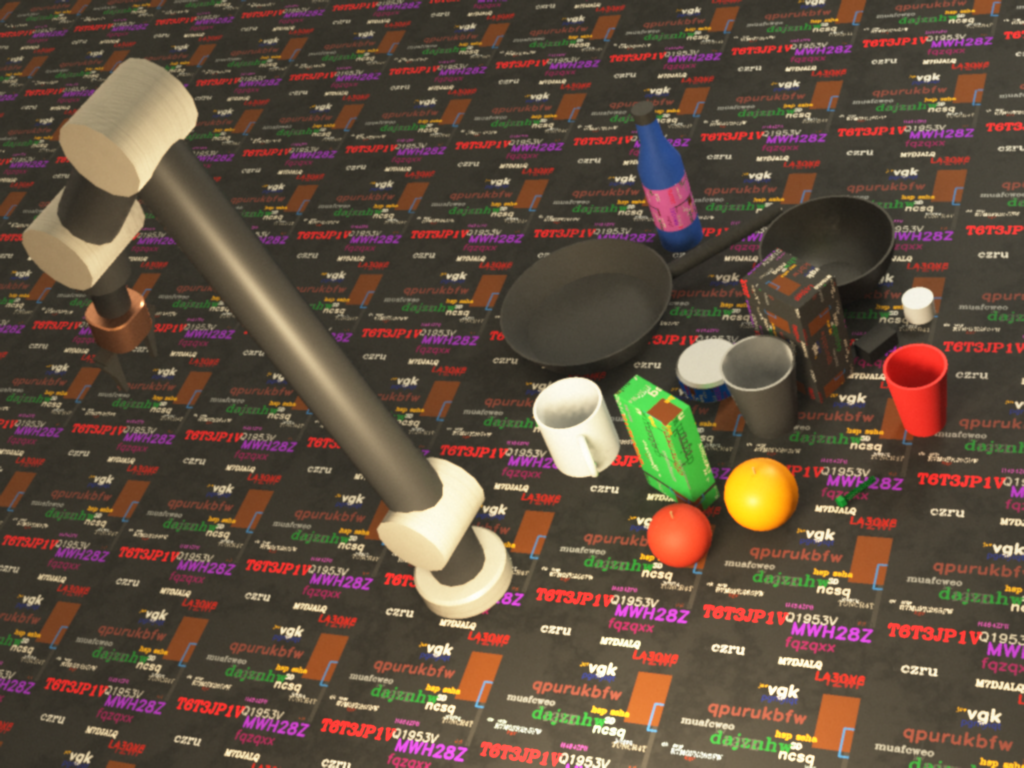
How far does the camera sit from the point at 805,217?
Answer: Around 6.7 feet.
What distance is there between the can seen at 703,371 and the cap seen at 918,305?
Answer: Looks like 0.9 feet.
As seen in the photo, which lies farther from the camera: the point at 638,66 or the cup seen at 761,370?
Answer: The point at 638,66 sits farther back.
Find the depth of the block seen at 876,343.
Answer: 6.3 feet, roughly.
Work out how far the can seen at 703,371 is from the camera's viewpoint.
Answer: Around 6.4 feet.
